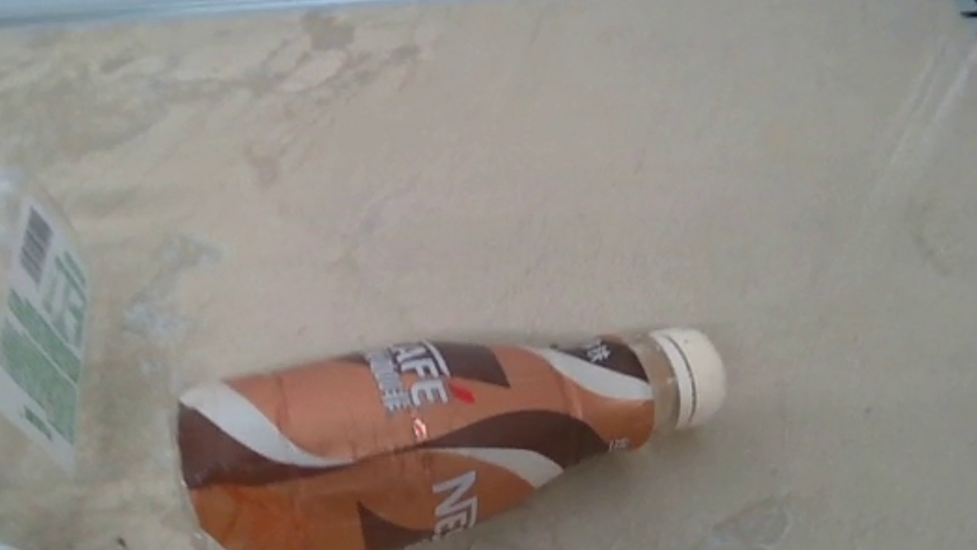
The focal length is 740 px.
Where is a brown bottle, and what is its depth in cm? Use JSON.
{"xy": [418, 453], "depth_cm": 19.2}
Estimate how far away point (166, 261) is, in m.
0.319
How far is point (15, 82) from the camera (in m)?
0.420
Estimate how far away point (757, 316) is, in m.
0.271
